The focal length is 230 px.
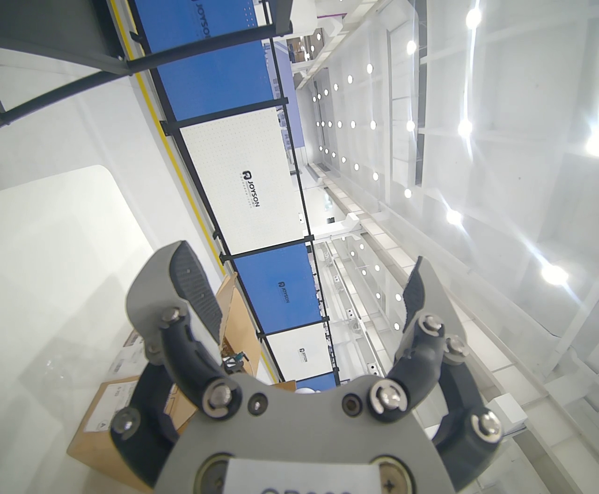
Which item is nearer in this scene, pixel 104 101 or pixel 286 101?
pixel 104 101

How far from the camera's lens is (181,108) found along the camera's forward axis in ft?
7.03

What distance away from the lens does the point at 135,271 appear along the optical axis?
50.5 cm

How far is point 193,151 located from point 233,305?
7.746 ft

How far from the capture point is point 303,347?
13.073 feet

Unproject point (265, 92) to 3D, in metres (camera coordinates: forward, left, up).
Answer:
(2.154, 0.390, 1.533)

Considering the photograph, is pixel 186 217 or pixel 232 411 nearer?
pixel 232 411

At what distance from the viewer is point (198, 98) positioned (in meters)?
2.12

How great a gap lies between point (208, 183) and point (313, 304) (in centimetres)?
230.3

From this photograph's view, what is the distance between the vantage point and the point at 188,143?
2305 millimetres

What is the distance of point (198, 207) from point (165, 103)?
1072mm

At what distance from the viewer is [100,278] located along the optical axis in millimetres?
408

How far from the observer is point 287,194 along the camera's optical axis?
8.790ft

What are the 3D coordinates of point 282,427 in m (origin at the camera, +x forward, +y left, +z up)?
(0.052, 0.005, -0.043)

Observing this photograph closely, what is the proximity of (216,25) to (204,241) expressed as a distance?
207.5 centimetres

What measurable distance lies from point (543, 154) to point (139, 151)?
427.6 centimetres

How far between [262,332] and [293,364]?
1.01 meters

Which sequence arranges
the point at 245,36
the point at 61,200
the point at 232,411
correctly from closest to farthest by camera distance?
the point at 232,411, the point at 61,200, the point at 245,36

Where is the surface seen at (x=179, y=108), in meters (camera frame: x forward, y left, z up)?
(2.142, 1.243, 1.381)

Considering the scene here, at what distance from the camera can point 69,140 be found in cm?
111.8

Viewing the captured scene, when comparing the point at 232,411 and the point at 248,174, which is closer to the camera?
the point at 232,411

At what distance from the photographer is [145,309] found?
0.07 m

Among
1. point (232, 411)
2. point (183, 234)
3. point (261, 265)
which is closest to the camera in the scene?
point (232, 411)
